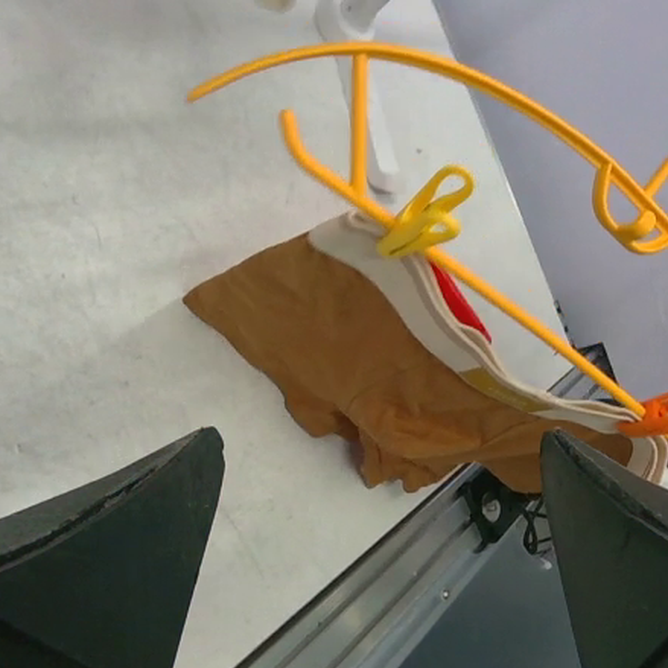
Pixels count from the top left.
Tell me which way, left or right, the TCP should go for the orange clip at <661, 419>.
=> right
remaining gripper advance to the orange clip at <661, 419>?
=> 4.6 inches
